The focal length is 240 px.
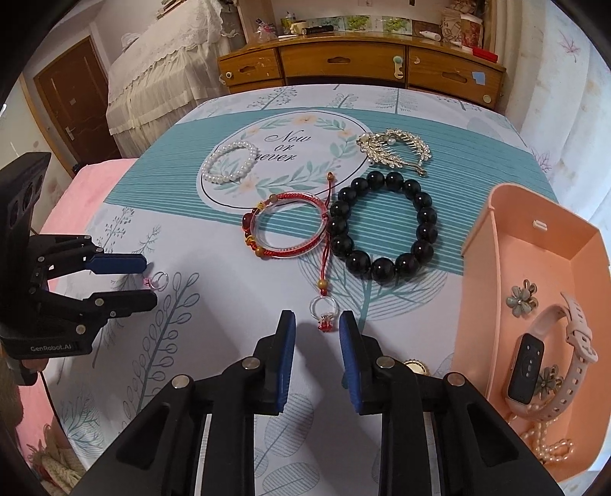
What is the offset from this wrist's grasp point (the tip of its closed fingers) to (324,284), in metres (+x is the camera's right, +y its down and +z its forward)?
(0.005, -0.022, 0.010)

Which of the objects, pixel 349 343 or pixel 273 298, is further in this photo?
pixel 273 298

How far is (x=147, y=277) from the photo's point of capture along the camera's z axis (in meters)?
0.170

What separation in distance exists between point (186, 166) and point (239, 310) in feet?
0.750

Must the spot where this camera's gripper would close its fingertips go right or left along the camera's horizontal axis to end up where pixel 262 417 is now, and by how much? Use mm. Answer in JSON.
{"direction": "left", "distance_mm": 30}

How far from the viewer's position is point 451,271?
0.446 ft

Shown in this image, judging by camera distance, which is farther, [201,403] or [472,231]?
[472,231]

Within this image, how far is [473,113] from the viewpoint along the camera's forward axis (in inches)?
10.13

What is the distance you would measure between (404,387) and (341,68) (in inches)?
37.87

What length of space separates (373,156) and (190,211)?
0.181 metres

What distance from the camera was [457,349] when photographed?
108mm

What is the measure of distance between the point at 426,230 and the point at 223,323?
0.146 m

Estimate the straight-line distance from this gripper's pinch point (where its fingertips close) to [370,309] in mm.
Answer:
33

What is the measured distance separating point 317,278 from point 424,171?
0.137 meters

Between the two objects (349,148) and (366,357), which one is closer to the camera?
(366,357)

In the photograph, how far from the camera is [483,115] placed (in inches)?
10.06

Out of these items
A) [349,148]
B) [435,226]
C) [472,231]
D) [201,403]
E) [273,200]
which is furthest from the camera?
[349,148]

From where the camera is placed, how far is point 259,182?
0.207 metres

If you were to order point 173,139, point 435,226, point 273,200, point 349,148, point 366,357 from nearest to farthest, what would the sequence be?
1. point 366,357
2. point 435,226
3. point 273,200
4. point 349,148
5. point 173,139

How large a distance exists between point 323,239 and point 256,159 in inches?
5.39

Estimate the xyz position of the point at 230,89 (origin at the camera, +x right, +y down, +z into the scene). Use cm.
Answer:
(-40.3, -82.8, 85.9)

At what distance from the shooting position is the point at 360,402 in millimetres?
66

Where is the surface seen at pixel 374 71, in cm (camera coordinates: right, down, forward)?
(21.6, -67.8, 61.7)

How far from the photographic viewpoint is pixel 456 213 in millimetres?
159

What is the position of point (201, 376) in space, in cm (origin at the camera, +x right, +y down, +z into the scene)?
(-7.1, 7.3, 12.3)

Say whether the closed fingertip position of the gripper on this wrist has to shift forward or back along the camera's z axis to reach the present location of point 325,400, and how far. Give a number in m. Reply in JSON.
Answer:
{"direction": "back", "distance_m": 0.021}

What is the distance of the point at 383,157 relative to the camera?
0.190 metres
